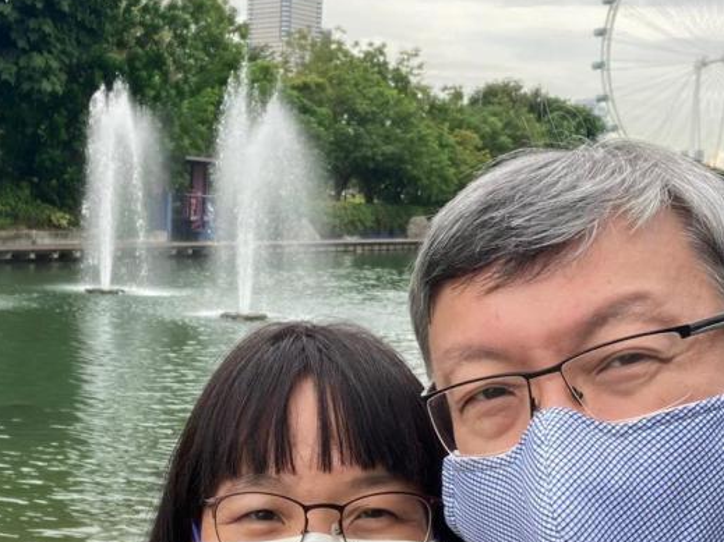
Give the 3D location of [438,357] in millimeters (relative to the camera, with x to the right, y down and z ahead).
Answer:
(93, 106, 1492)

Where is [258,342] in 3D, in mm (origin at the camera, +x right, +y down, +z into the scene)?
(-139, 96, 1651)

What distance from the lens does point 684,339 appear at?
1400mm

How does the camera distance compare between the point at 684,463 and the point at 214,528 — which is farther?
the point at 214,528

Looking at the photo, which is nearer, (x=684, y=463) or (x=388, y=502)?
(x=684, y=463)

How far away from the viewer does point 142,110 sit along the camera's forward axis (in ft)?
121

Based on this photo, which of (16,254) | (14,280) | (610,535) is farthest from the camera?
(16,254)

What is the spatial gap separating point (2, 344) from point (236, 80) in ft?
88.6

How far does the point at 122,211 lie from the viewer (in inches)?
1479

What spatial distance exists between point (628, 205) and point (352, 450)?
0.47 meters

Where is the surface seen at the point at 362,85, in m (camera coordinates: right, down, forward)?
(-0.01, -7.61, 51.08)

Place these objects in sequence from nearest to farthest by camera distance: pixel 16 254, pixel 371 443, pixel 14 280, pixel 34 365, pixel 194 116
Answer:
pixel 371 443, pixel 34 365, pixel 14 280, pixel 16 254, pixel 194 116

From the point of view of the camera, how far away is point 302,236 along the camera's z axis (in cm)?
4742

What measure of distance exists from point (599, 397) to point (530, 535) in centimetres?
18

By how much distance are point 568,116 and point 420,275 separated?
1.28 metres

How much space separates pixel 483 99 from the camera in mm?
79286

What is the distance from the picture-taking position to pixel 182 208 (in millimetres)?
43892

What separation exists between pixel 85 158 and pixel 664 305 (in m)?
36.7

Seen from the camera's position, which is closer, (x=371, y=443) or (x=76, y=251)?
(x=371, y=443)

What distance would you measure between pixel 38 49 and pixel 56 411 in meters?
24.6

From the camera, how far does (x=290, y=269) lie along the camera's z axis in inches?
1258

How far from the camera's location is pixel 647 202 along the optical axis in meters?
1.42

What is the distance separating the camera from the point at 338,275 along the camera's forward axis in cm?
3066
